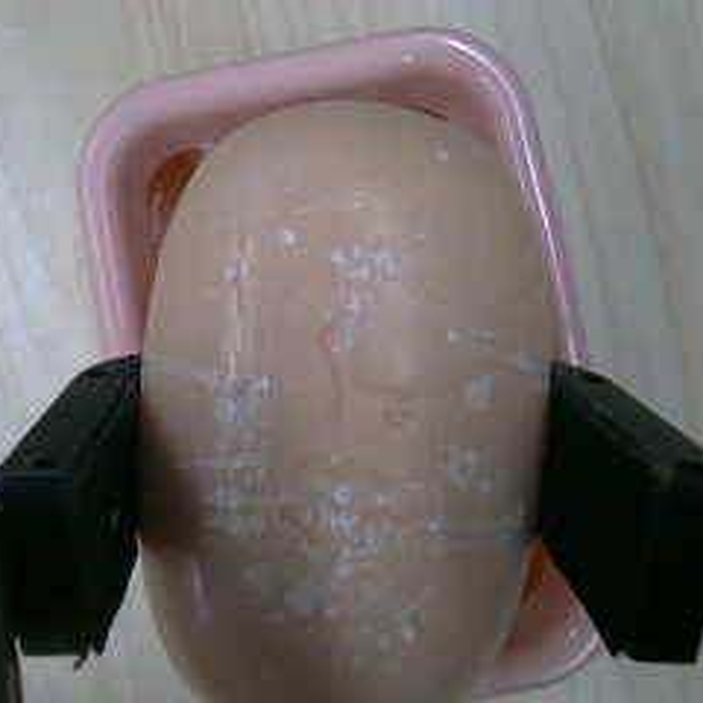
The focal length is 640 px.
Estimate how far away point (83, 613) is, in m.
0.069
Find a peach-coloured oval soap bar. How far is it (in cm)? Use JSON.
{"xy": [347, 347], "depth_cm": 7.2}
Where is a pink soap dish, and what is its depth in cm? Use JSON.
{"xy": [426, 68], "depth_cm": 11.1}
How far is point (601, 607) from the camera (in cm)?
7.5
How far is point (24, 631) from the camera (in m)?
0.070
